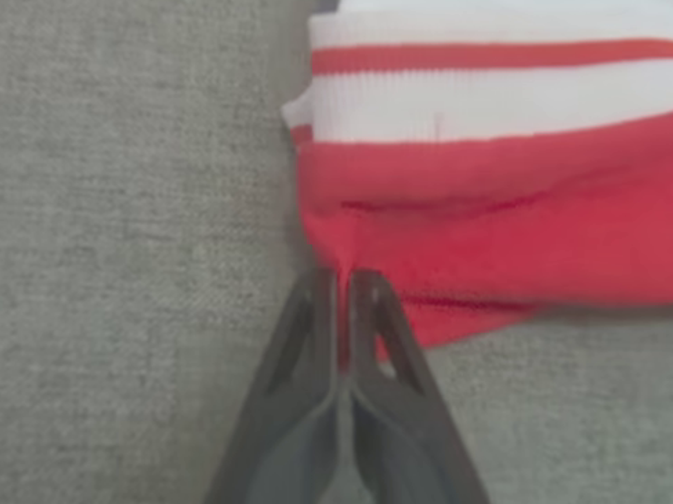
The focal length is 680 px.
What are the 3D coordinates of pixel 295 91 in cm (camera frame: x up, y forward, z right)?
(2.9, 12.3, -0.7)

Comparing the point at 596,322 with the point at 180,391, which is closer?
the point at 180,391

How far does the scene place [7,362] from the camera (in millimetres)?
95

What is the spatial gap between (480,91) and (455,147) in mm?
10

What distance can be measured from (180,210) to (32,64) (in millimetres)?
36

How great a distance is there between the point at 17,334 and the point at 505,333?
77 mm

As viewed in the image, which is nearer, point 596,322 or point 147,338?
point 147,338

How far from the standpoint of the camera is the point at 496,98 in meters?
0.107

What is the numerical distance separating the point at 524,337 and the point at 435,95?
0.044 metres

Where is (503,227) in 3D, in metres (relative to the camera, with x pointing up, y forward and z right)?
(0.004, 0.115, 0.029)

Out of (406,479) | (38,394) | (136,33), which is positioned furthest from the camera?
(136,33)

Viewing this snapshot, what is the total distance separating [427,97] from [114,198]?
0.052 meters

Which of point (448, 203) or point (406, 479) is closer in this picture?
point (406, 479)

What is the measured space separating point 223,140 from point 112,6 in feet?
0.108

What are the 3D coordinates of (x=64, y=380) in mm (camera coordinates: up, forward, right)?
(-18, 96, -38)

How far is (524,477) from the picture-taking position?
0.108 meters

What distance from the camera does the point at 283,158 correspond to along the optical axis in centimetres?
11.8

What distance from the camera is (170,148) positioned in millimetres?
113

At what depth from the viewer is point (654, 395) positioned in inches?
4.69

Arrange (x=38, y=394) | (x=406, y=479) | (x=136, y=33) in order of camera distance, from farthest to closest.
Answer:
(x=136, y=33)
(x=38, y=394)
(x=406, y=479)

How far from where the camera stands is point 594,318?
0.400 feet

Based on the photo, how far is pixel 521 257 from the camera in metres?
0.113

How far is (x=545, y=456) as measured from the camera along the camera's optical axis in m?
0.110
